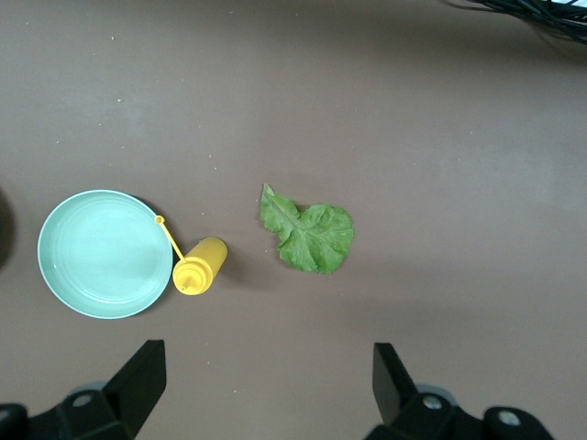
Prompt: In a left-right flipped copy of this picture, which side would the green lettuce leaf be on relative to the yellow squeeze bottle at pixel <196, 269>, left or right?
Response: Left

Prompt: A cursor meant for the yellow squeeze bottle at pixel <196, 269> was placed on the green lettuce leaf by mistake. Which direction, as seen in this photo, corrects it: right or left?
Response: Left

